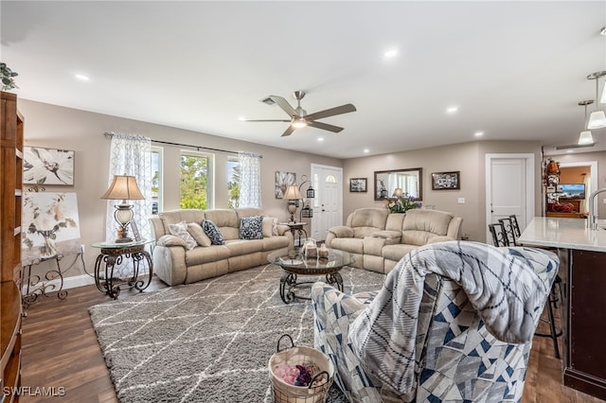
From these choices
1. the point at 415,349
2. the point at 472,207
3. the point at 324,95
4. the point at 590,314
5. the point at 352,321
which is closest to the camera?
the point at 415,349

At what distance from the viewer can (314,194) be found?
23.7 ft

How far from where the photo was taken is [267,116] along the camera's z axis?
401cm

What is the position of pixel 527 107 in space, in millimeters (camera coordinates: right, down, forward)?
(3104, -1301, 3590)

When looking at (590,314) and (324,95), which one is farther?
(324,95)

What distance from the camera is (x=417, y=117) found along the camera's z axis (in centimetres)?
406

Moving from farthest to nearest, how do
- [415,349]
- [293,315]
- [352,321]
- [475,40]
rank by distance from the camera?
[293,315] > [475,40] > [352,321] > [415,349]

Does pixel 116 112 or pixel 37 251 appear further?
pixel 116 112

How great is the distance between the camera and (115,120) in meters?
3.98

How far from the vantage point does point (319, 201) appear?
739cm

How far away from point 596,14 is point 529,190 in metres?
4.83

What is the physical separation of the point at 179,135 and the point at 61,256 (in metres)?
2.48

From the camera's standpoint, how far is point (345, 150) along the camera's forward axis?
680 cm

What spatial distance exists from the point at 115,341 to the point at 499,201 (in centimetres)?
690

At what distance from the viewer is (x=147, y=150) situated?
417 centimetres

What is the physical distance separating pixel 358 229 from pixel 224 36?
3984mm

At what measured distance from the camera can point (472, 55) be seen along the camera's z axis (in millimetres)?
2299

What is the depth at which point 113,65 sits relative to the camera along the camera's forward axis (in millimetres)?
2496

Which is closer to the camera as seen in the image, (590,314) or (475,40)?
(590,314)

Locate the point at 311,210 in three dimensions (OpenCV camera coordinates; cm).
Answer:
(20, 23, 661)

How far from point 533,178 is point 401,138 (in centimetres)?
298

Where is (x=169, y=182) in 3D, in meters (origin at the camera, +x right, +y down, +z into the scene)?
(-2.32, -0.34, 4.51)

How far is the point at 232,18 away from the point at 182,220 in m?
3.15
